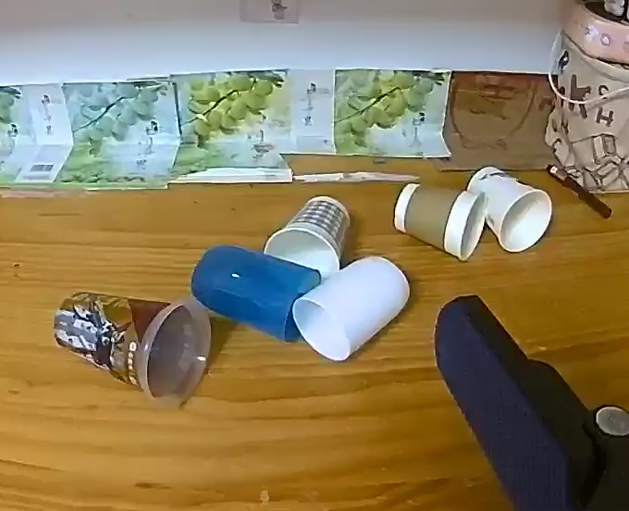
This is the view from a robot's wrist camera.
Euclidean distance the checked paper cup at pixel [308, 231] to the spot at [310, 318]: 83 millimeters
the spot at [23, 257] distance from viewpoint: 567 millimeters
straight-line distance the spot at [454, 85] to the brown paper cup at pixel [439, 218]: 254 millimeters
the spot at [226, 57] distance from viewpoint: 683 millimeters
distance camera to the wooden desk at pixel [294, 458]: 421 millimeters
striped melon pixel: Not visible
